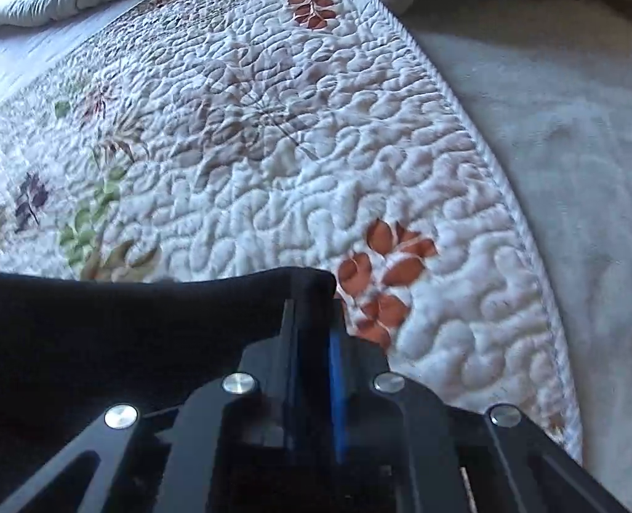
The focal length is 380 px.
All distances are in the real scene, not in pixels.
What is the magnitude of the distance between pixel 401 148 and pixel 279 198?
0.284ft

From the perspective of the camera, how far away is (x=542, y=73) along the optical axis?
0.796 ft

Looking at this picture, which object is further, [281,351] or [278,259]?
[278,259]

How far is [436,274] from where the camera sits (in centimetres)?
19.3

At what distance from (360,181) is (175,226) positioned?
12.9 centimetres

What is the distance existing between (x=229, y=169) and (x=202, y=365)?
0.493 ft

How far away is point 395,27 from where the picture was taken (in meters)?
0.28

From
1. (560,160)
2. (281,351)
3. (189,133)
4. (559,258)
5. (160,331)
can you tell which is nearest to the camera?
(281,351)

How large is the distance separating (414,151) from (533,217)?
0.286 feet

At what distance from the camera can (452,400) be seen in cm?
17.0

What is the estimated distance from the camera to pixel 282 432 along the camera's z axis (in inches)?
2.75

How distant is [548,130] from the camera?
8.64 inches

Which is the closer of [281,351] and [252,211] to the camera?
[281,351]

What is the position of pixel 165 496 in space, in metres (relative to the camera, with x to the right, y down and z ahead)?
(-0.024, 0.040, 0.049)

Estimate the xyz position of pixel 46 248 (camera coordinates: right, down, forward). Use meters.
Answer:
(-0.239, -0.001, 0.274)

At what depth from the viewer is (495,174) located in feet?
0.69

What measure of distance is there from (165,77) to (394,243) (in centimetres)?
29.5

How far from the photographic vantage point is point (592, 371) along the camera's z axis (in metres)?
0.16

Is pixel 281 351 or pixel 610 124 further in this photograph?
pixel 610 124

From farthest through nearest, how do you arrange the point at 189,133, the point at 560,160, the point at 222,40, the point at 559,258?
the point at 222,40 > the point at 189,133 > the point at 560,160 > the point at 559,258

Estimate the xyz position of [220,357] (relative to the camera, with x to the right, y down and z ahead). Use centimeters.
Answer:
(-4.1, 4.5, 15.8)

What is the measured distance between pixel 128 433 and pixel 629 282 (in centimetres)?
24.8

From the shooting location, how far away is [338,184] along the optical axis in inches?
9.18
